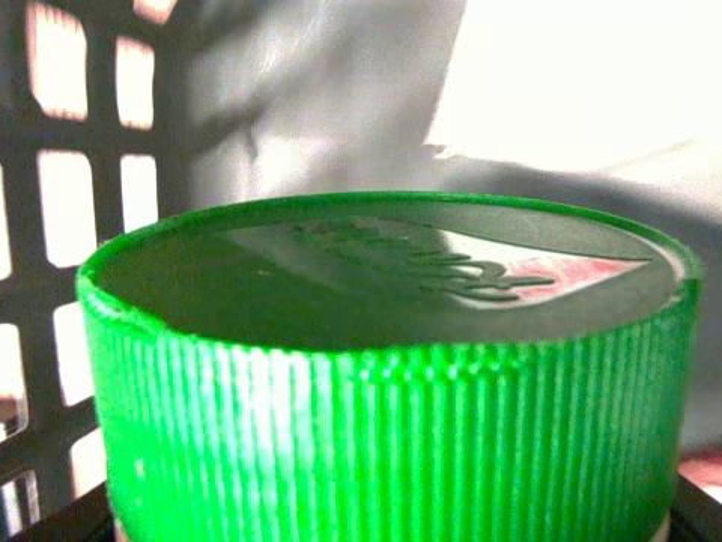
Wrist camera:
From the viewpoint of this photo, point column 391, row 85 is 0.149 m away.
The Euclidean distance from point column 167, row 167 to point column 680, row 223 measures 0.148 m.
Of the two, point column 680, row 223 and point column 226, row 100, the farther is point column 226, row 100.
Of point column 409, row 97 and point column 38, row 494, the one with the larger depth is point column 409, row 97.
